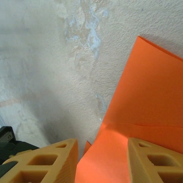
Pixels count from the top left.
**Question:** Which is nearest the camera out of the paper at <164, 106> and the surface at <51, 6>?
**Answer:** The paper at <164, 106>.

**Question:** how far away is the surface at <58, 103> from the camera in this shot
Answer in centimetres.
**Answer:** About 16.1 centimetres.

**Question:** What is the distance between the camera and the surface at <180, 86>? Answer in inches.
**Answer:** About 2.4 inches.

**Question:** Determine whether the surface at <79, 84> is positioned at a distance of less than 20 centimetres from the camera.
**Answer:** Yep.

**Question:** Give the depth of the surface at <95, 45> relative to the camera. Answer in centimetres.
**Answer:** About 9.7 centimetres.

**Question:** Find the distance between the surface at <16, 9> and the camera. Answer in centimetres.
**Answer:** About 18.7 centimetres.

